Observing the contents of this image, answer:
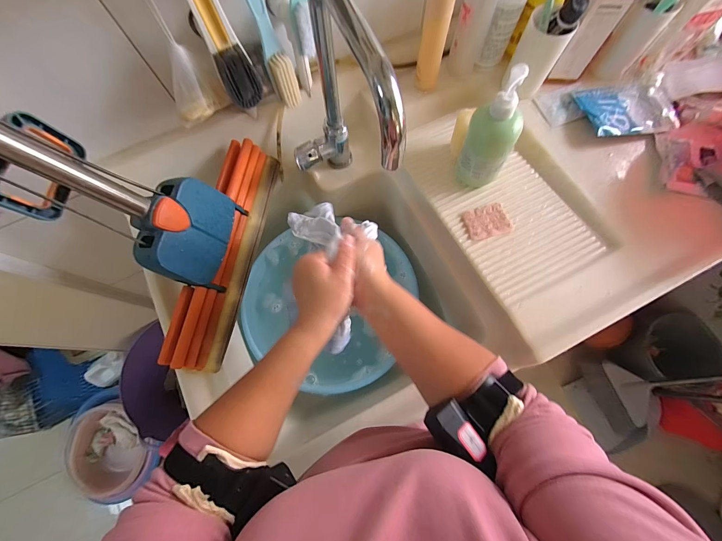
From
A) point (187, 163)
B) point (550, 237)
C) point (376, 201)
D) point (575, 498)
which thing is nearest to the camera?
point (575, 498)

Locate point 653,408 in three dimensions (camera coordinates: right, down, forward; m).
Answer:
(1.016, 0.480, 1.069)

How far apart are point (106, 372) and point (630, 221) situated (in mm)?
1567

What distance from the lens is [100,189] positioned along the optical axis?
34.4 cm

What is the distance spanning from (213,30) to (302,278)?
32.9 cm

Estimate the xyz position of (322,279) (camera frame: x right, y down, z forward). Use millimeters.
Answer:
(-41, 9, 327)

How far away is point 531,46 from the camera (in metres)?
0.48

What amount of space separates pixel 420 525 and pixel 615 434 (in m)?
1.37

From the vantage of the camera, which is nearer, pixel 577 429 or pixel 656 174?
pixel 577 429

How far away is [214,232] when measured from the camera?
45.6 centimetres

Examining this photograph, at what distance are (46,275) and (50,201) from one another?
0.48 meters

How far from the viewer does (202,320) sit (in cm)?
45.8

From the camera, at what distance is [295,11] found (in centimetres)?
40.1

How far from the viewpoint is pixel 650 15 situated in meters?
0.47

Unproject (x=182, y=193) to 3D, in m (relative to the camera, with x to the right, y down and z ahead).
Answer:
(-0.238, -0.102, 0.409)

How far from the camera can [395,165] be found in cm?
30.7

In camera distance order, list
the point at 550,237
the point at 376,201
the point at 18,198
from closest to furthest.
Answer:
the point at 18,198 < the point at 550,237 < the point at 376,201

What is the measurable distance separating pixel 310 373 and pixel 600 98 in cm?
70.9

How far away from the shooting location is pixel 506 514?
20.4cm

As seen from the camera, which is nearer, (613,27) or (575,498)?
(575,498)

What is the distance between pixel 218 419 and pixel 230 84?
42.6cm

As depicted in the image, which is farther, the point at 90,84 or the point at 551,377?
the point at 551,377

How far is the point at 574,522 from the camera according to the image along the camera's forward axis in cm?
19.0
